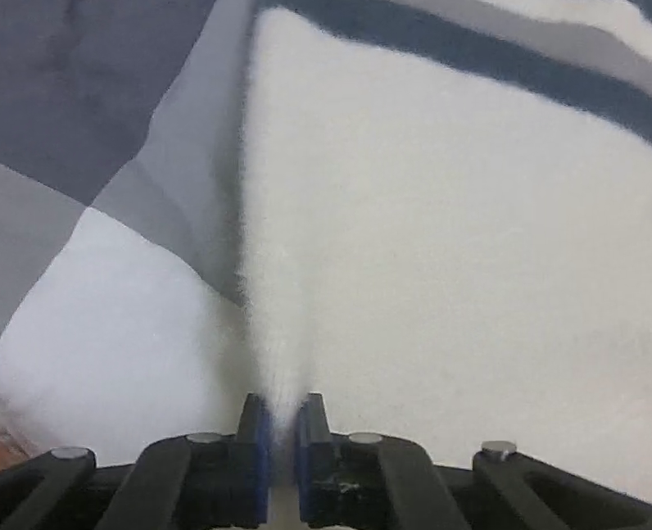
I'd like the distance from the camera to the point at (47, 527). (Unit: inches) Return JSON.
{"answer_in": 2.8}
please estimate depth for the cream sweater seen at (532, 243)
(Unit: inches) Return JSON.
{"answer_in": 8.8}
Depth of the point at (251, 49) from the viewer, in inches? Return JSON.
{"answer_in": 9.9}
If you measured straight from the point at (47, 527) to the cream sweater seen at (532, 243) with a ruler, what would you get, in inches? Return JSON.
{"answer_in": 7.7}
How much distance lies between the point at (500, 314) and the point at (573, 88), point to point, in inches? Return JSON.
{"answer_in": 5.1}
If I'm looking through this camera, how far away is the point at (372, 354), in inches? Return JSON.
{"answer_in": 7.2}
